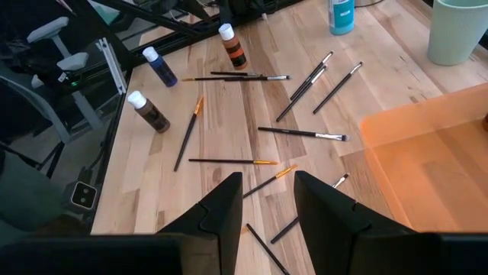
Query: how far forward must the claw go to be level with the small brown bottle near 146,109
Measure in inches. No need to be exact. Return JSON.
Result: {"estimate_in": 14}
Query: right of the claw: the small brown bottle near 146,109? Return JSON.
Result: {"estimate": false}
